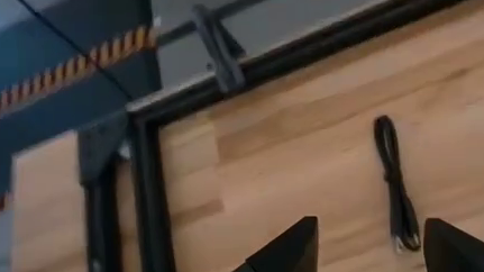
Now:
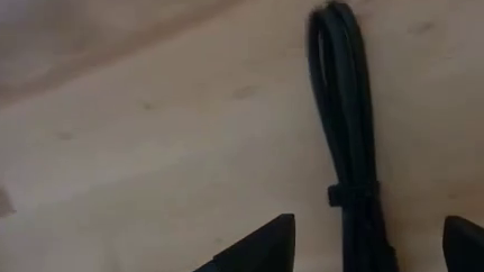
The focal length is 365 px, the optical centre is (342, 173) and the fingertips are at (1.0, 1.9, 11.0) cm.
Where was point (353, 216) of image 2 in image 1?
[392, 184]
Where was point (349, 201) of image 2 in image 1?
[391, 181]
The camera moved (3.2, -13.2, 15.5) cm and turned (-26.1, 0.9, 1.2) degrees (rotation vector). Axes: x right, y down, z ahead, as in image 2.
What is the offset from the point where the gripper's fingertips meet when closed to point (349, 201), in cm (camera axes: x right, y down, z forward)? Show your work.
In image 1: (391, 181)
Lens distortion: small
Without the rotation = (391, 181) rotated by (26.1, -0.9, -1.2) degrees = (388, 3)
Parallax in y = 3 − 201 = -198 px
Pixels from centre = 3 − 173 = -170 px
Depth = (focal length × move down − pixels from centre × move ahead) / parallax = (365 × (-13.2) − (-170) × 15.5) / (-198) = (-4818 − (-2635)) / (-198) = -2183 / (-198) = 11.0 cm
Right of the camera = (x − centre x) × depth / focal length = (349 − 342) × 11.0 / 365 = 0.2 cm
Down from the camera = (y − centre y) × depth / focal length = (201 − 173) × 11.0 / 365 = 0.8 cm
Offset = (right, down, depth) − fingertips = (0.2, 0.8, 11.0) − (1.0, 1.9, 11.0) = (-0.8, -1.1, 0.0) cm
If I closed now, would that point be between the fingertips? yes
